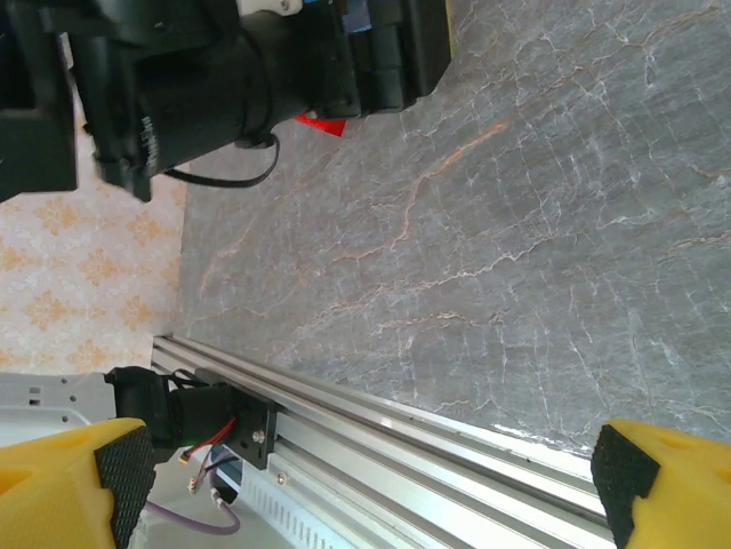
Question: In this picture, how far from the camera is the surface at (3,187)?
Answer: 16.5 cm.

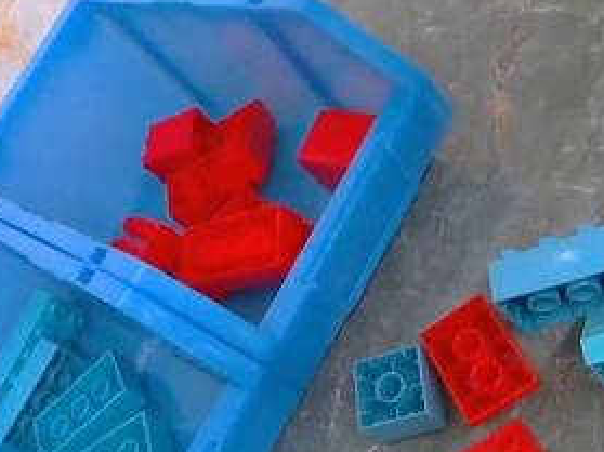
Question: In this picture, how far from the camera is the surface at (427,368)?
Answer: 36.2 cm.

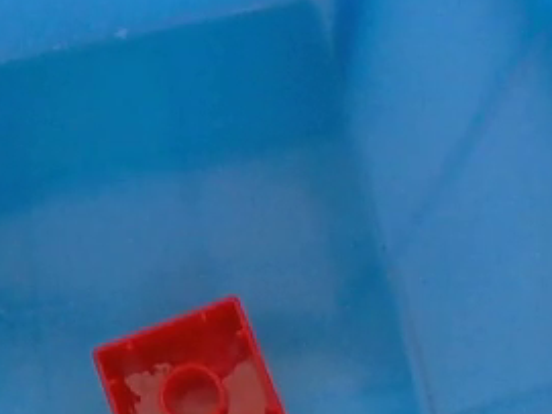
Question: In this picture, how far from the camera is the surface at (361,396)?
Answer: 17.9 cm.

